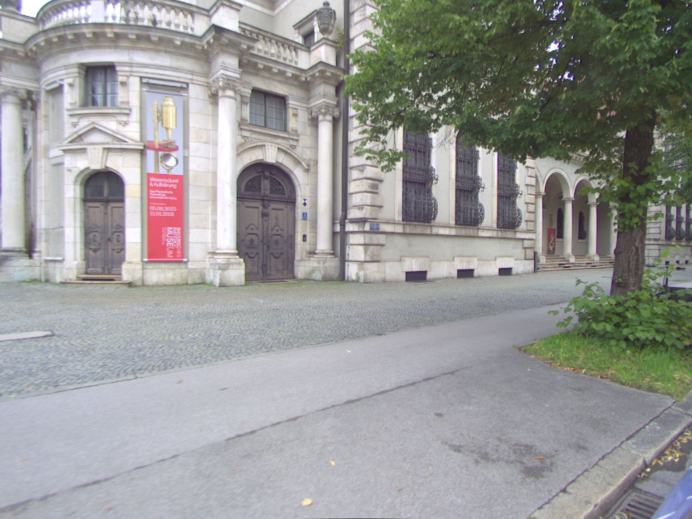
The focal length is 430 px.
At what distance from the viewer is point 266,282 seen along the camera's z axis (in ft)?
46.0

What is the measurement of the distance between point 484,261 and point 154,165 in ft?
43.8

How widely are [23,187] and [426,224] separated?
1493 centimetres

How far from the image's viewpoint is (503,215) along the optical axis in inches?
793

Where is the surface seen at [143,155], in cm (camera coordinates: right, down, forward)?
(-600, -298, 1294)

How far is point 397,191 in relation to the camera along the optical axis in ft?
50.2

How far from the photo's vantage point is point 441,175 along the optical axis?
16843mm

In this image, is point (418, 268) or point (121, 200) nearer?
point (121, 200)

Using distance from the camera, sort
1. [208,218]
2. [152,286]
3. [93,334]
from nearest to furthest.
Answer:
[93,334], [152,286], [208,218]

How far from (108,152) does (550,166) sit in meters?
23.1

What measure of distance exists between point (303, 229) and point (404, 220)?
3680mm

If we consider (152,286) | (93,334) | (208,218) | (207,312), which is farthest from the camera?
(208,218)

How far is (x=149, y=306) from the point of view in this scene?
9495 millimetres

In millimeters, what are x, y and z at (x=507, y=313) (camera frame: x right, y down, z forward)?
(3339, 1075, 8788)

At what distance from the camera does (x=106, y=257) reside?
43.5 ft

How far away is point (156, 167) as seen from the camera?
12871mm

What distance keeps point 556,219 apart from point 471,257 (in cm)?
1909

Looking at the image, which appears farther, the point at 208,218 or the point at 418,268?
the point at 418,268

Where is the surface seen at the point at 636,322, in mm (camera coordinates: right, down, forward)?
(3784, 795, 5471)

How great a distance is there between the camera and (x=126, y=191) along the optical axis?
42.0 ft

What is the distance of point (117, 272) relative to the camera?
1316cm

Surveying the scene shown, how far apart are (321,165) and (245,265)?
4252 mm

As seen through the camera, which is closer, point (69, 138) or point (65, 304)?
point (65, 304)
